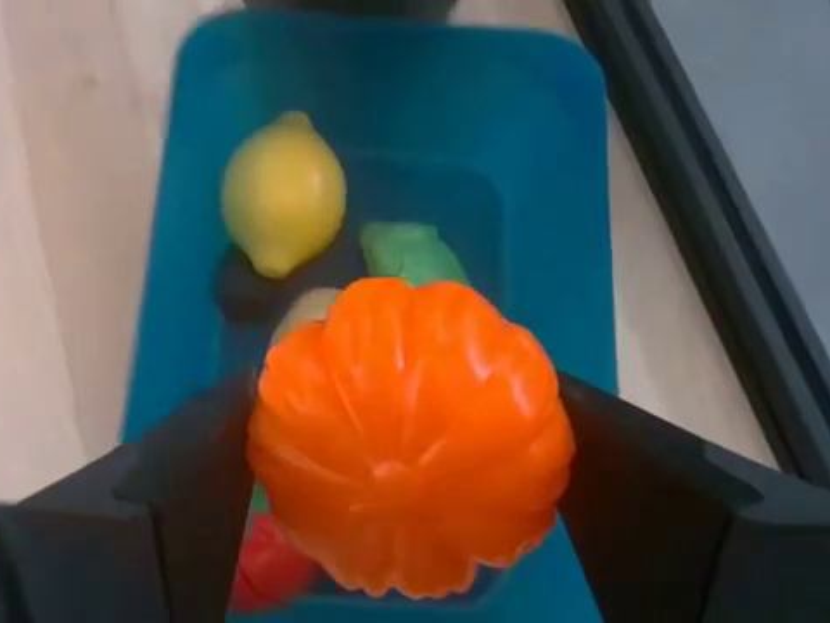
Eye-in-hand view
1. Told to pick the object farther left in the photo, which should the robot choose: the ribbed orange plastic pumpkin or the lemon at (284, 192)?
the lemon
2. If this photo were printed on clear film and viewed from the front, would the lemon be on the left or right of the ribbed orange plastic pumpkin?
left
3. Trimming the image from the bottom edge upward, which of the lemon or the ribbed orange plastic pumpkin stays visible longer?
the lemon
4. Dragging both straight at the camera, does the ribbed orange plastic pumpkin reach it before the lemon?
yes
